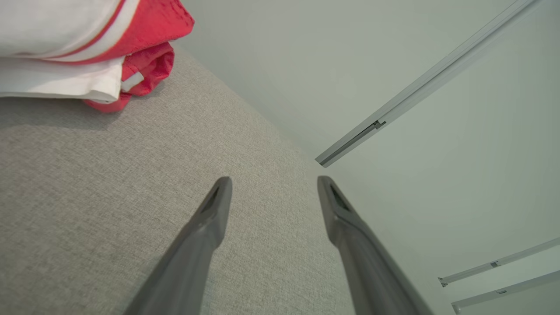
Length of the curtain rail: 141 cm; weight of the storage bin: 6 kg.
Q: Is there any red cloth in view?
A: Yes, there is.
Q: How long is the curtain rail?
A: The curtain rail is 141 cm long.
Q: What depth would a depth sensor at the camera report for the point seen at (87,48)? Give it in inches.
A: 5.2 inches
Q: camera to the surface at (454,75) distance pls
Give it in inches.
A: 22.8 inches
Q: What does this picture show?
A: It shows a gripper's two dark fingers over a grey, fabric-like surface, with some red and white cloth at the upper left.
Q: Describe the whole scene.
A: Two dark gripper fingers reach in from the bottom of the view over a plain grey, textured surface. A folded bundle of red and white cloth lies at the upper left. Behind the surface is a pale, smooth wall or panel with metallic strips running across it on the right.
